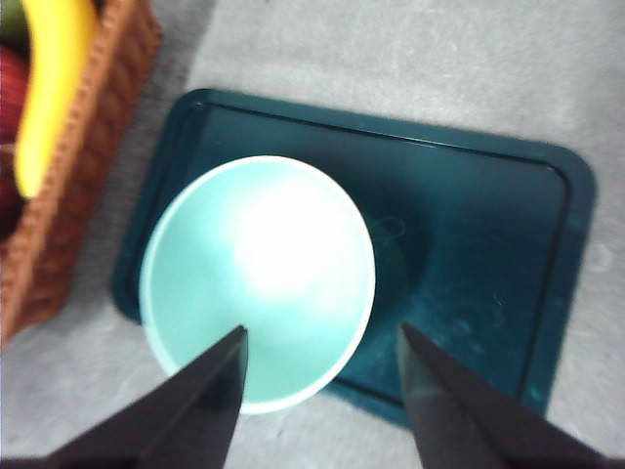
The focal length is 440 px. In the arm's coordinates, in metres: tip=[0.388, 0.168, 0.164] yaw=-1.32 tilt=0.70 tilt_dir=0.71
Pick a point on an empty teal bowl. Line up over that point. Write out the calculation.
Empty teal bowl: at (259, 278)
Going straight down, the gripper lands at: (402, 343)
Offset right in the image ≈ -0.083 m
Offset up in the image ≈ 0.037 m
Image right, in the arm's axes = (cos(yaw), sin(yaw)) = (cos(-1.32), sin(-1.32)) = (0.248, -0.969)
Image up, in the arm's axes = (-sin(yaw), cos(yaw)) = (0.969, 0.248)
Move = offset right * image right + offset up * image up = -0.083 * (0.248, -0.969) + 0.037 * (0.969, 0.248) = (0.015, 0.090) m
Target = tip + move = (0.388, 0.168) + (0.015, 0.090) = (0.403, 0.258) m
Length of the move = sqrt(0.015^2 + 0.090^2) = 0.091 m
Lined up to begin with (within 0.02 m)? 0.091 >= 0.02, so no
